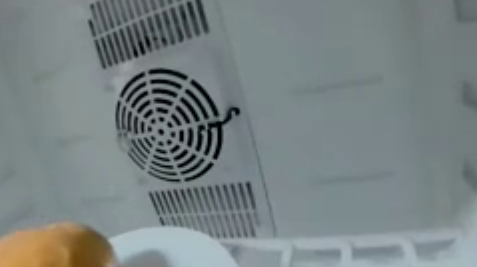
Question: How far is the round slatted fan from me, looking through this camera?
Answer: Approximately 7.4 inches

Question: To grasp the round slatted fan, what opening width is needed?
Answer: Approximately 3.0 inches

